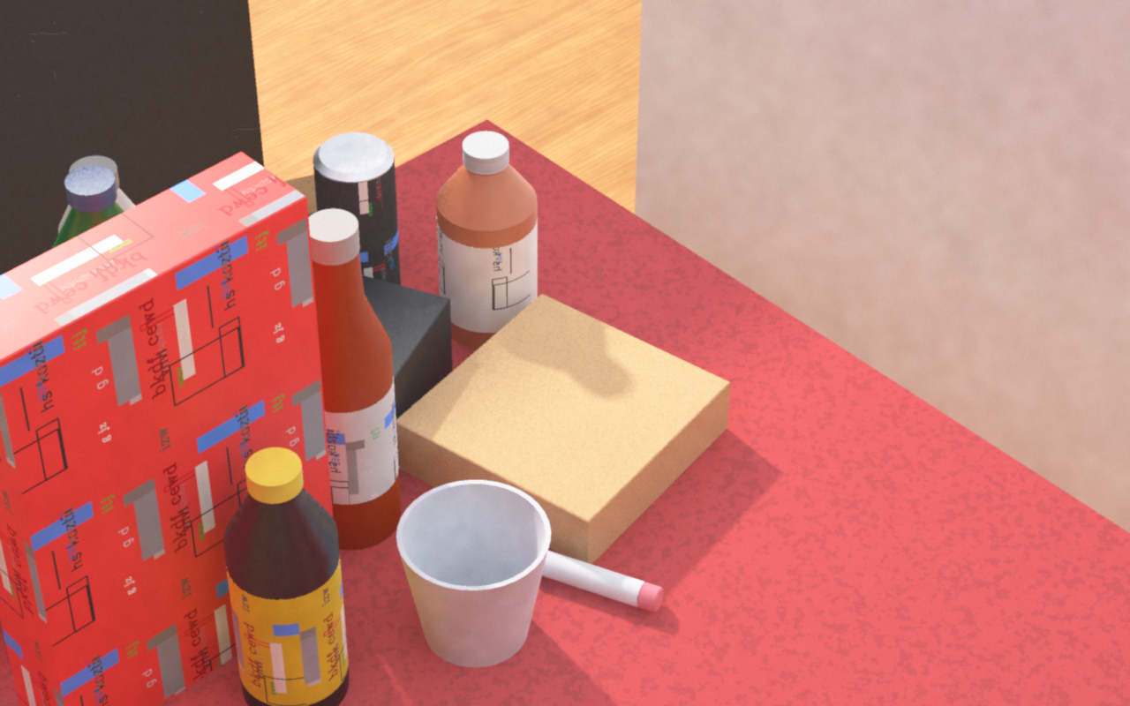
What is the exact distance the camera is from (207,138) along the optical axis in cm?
206.0

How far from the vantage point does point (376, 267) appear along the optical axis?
1574mm

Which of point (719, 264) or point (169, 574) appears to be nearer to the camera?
point (169, 574)

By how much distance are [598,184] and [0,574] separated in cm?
158.7

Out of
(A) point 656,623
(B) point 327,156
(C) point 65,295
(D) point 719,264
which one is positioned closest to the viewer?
(C) point 65,295

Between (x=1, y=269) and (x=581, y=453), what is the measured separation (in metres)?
0.71

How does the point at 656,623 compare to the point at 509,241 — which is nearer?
the point at 656,623

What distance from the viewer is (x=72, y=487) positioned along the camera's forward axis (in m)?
1.21

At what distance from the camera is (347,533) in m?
1.44

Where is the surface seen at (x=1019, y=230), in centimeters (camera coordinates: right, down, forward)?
(32.4, -8.7, 167.9)

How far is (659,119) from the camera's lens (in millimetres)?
1935

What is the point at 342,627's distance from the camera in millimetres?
1331

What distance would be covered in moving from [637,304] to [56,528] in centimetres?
53.4

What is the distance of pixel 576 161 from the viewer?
2.82m

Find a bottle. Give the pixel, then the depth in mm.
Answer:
(354, 388), 1368 mm

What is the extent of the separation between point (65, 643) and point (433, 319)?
351 mm

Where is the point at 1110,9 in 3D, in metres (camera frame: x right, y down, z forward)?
(0.352, -0.222, 1.522)

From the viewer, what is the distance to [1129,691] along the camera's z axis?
54.03 inches
